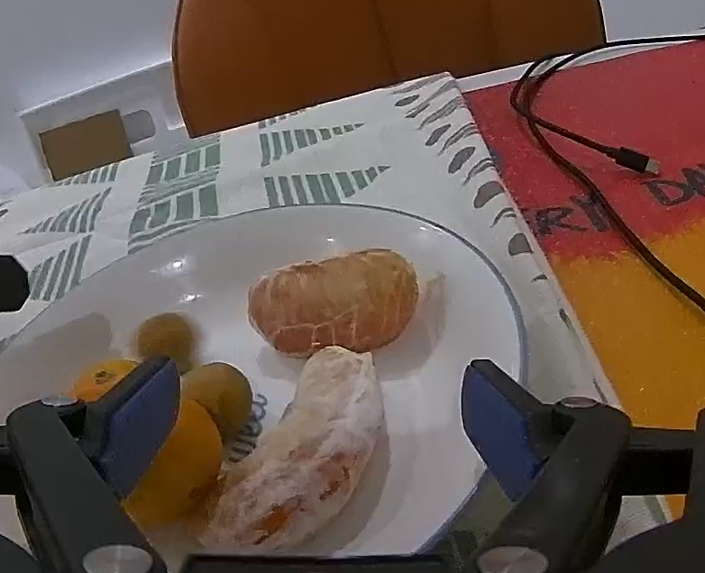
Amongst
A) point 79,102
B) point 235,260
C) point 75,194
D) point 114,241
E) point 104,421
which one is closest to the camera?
point 104,421

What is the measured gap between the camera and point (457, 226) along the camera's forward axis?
0.301 meters

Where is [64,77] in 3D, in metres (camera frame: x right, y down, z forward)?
(-0.767, -0.543, 1.614)

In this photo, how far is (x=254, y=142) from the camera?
0.468 m

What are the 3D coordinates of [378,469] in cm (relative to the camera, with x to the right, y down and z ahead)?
(0.8, 5.7, 20.5)

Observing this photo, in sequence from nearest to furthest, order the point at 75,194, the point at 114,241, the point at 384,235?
the point at 384,235
the point at 114,241
the point at 75,194

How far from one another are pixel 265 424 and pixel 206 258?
0.090 metres

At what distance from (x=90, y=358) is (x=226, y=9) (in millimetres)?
509

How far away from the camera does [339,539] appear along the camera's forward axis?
188 millimetres

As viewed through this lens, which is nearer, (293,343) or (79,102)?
(293,343)

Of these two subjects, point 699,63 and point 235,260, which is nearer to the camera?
point 235,260

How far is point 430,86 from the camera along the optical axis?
47.4 centimetres

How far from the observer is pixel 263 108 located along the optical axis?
0.685 metres

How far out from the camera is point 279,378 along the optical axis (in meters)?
0.259

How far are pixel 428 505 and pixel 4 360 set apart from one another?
7.37 inches

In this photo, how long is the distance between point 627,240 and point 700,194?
0.056 metres

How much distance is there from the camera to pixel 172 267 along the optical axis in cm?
29.5

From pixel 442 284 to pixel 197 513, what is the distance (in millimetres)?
116

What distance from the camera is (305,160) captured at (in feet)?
1.370

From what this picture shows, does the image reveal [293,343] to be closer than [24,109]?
Yes

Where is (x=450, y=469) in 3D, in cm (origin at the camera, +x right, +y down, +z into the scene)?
(2.7, 5.0, 17.7)

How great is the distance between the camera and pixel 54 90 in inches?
64.15

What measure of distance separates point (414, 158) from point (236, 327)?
15.5cm
